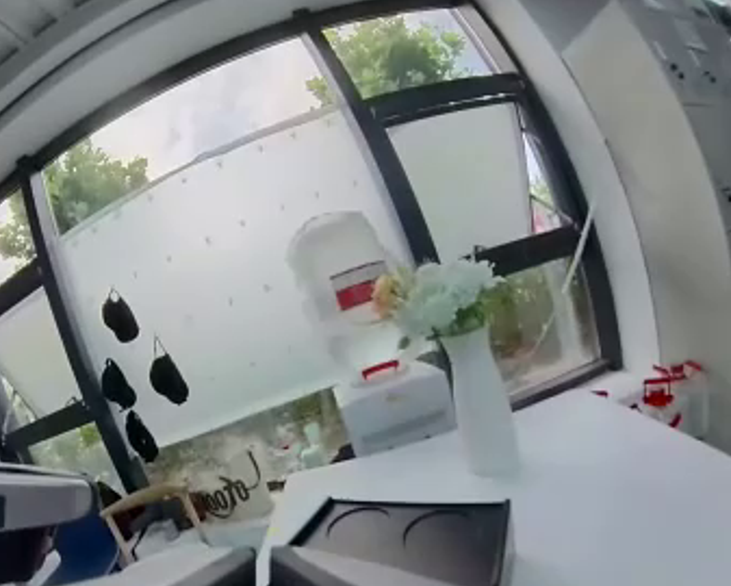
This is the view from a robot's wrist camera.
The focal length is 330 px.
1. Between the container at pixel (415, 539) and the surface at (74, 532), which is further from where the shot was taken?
the surface at (74, 532)
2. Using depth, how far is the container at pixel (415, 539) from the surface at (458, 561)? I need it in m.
~0.060 m
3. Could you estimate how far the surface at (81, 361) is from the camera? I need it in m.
~1.187 m
